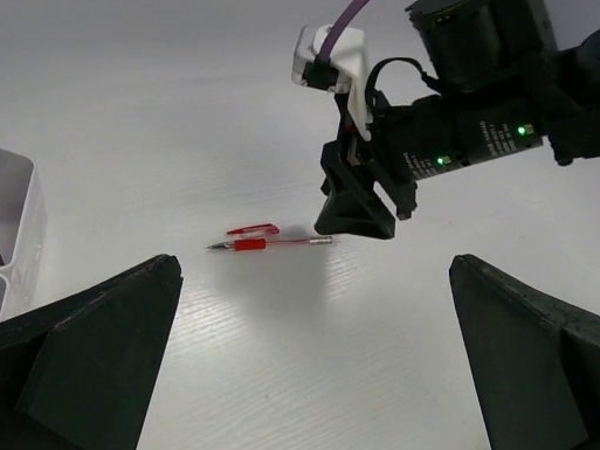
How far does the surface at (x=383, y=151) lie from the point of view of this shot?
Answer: 33.1 centimetres
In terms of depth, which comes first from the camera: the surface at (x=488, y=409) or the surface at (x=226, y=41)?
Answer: the surface at (x=488, y=409)
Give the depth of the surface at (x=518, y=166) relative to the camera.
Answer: 63.1 centimetres
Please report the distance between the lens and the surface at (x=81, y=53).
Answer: 49.7 centimetres
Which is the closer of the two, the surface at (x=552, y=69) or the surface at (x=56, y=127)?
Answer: the surface at (x=552, y=69)
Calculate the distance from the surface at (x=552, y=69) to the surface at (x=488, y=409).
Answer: 22.8 centimetres
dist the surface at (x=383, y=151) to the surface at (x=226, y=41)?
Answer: 33.4 centimetres
